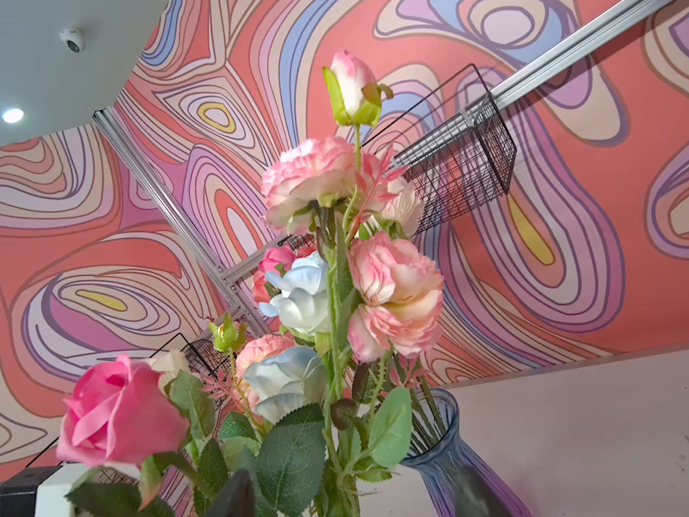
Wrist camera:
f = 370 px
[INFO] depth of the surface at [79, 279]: 0.809 m
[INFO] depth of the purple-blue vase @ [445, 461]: 0.393 m
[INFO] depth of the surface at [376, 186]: 0.209 m
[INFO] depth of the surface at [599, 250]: 0.585 m
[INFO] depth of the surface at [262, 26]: 0.696 m
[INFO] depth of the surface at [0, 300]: 0.705 m
